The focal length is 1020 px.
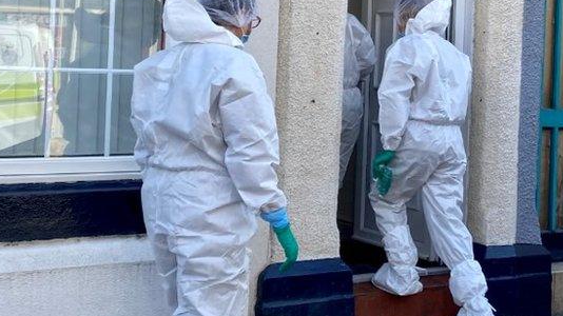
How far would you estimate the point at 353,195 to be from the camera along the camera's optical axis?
7276mm

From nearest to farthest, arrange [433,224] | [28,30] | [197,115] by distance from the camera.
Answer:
[197,115]
[28,30]
[433,224]

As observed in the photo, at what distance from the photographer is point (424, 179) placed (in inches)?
228

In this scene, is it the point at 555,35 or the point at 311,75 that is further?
the point at 555,35

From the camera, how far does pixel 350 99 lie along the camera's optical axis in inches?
262

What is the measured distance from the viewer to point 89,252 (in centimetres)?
457

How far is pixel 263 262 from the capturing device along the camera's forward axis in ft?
17.3

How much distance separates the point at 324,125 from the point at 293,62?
38 cm

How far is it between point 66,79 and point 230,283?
1355 millimetres

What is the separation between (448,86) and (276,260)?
1.40 metres

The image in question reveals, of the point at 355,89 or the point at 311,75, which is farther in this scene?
the point at 355,89

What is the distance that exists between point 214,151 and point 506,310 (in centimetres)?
283

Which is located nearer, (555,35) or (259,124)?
(259,124)

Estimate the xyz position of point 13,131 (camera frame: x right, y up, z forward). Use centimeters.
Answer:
(-119, 12, 459)

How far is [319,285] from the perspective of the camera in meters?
5.41

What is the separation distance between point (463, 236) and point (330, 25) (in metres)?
1.43

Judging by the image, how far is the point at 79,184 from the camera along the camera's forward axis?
4643 mm

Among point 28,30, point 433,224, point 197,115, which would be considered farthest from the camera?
point 433,224

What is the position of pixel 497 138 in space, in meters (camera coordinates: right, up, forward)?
(1.29, 0.12, 6.04)

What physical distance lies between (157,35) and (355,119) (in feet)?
7.08

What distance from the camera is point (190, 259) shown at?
393 cm

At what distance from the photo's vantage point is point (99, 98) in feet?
15.7

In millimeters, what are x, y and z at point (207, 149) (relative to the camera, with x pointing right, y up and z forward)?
(-283, 35, 3913)
